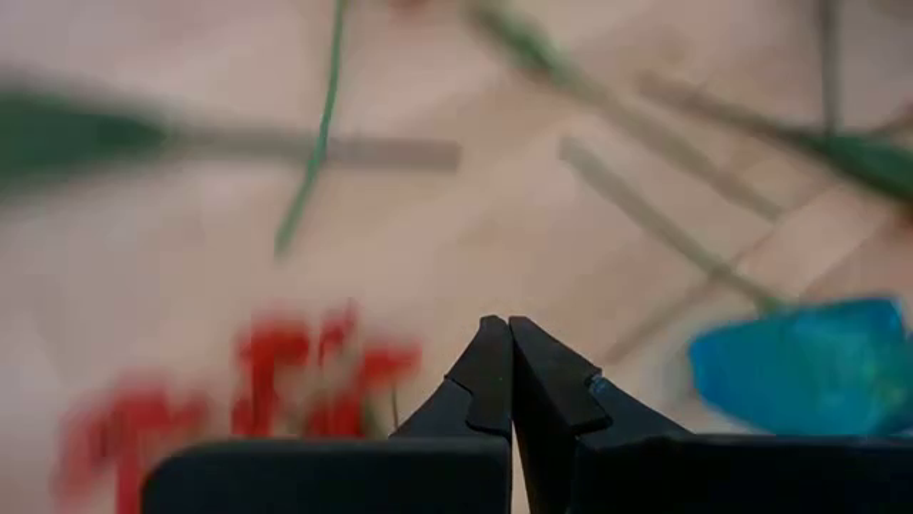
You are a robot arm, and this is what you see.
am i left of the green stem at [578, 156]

yes

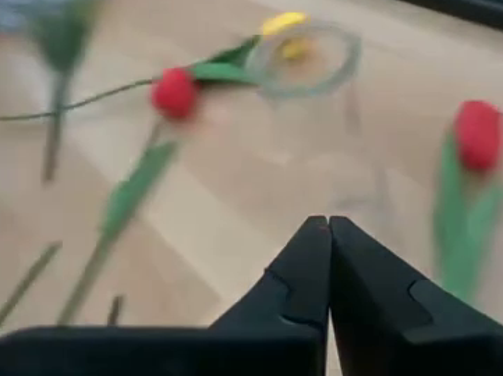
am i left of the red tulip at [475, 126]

yes

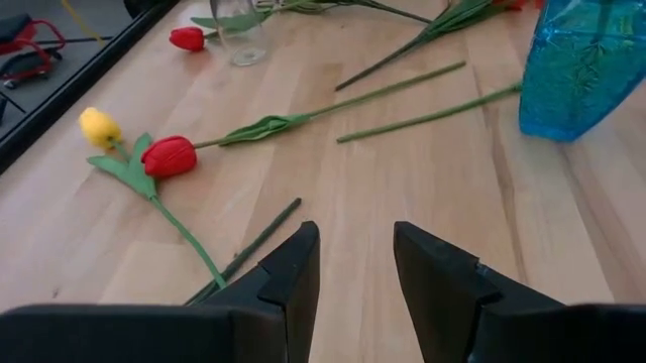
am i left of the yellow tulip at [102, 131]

no

